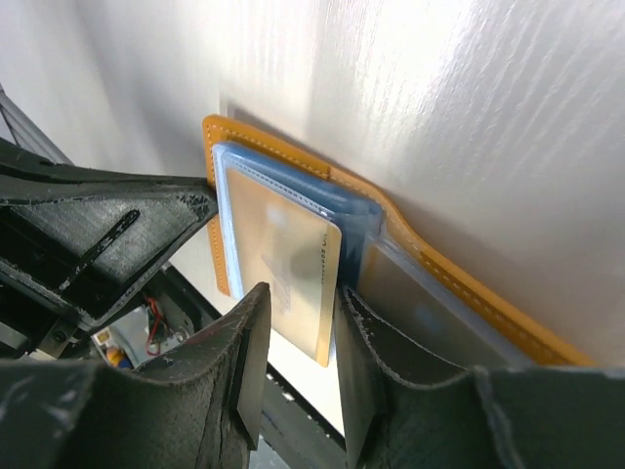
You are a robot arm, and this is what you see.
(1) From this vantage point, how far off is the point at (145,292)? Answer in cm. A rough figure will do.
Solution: approximately 35 cm
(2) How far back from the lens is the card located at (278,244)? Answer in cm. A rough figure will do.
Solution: approximately 15 cm
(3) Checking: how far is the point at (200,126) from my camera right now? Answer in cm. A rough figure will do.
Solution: approximately 17 cm
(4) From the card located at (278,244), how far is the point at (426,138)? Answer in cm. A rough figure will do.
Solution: approximately 7 cm
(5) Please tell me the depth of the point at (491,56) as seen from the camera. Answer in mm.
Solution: approximately 79 mm
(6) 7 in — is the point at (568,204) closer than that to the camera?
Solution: yes
